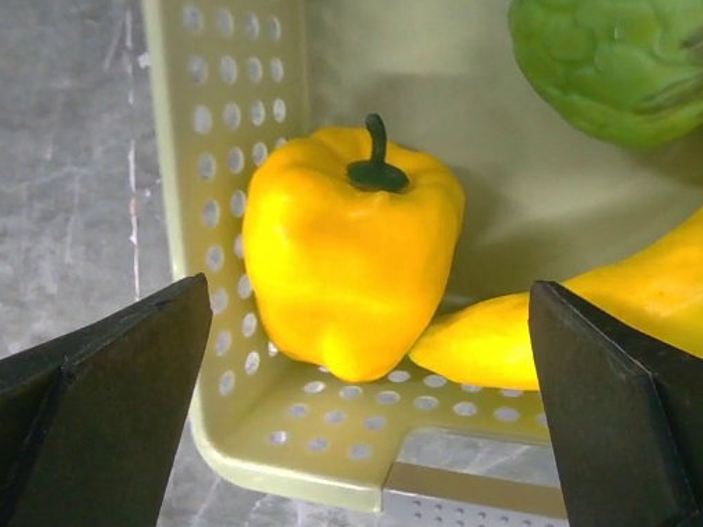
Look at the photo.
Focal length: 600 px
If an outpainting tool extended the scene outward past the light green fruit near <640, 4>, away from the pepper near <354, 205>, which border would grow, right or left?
right
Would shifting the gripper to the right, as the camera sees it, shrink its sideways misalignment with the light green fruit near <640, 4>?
yes
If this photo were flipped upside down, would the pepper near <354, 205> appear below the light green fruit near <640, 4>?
no
